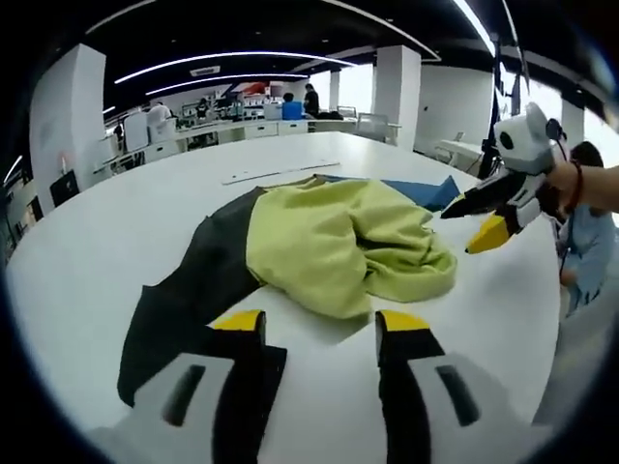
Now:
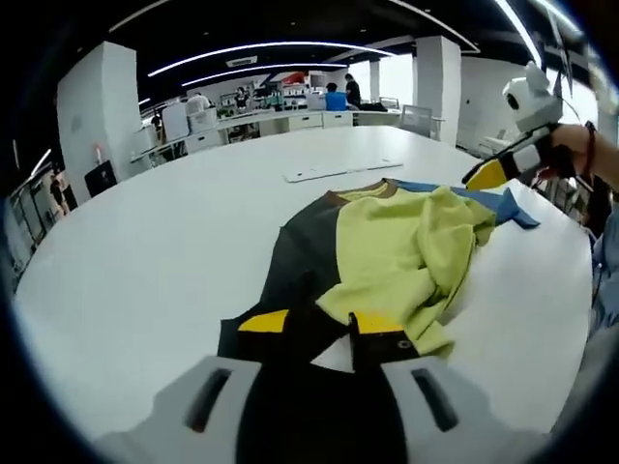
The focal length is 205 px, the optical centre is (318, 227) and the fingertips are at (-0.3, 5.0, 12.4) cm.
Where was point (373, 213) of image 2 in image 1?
[290, 201]
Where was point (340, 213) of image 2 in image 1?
[259, 204]
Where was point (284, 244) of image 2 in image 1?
[204, 231]
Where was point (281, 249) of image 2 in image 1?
[201, 235]
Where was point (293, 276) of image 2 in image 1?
[205, 256]
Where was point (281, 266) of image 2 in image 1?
[198, 248]
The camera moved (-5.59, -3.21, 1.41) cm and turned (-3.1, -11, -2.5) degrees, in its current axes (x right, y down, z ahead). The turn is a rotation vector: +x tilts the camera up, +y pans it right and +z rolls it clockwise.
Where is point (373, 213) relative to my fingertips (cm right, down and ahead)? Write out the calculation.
Same point in image 1: (290, 201)
Lens distortion: small
Corrected for the turn = (290, 201) rotated by (3.1, 11, 2.5) degrees = (331, 189)
Disparity in x = 331 − 373 = -42 px
Pixels from centre = 331 − 318 = 13 px
Depth = (focal length × move right − pixels from centre × move ahead) / disparity = (205 × (-5.59) − 13 × 1.41) / (-42) = (-1145.95 − 18.33) / (-42) = -1164.28 / (-42) = 27.7 cm
Right of the camera ≈ 7.7 cm
Down from the camera ≈ -2.0 cm
Offset = (right, down, depth) − fingertips = (7.7, -2.0, 27.7) − (-0.3, 5.0, 12.4) = (8.0, -7.0, 15.3) cm
Between the fingers? no
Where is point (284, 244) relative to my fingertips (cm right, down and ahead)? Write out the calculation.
Same point in image 1: (204, 231)
Lens distortion: too large to triangulate
Depth by eye ≈ 23.3 cm
Right of the camera = (x − centre x) × depth / focal length = (284 − 318) × 23.3 / 205 = -3.9 cm
Down from the camera = (y − centre y) × depth / focal length = (244 − 227) × 23.3 / 205 = 1.9 cm
Offset = (right, down, depth) − fingertips = (-3.9, 1.9, 23.3) − (-0.3, 5.0, 12.4) = (-3.6, -3.1, 10.9) cm
Between the fingers? no
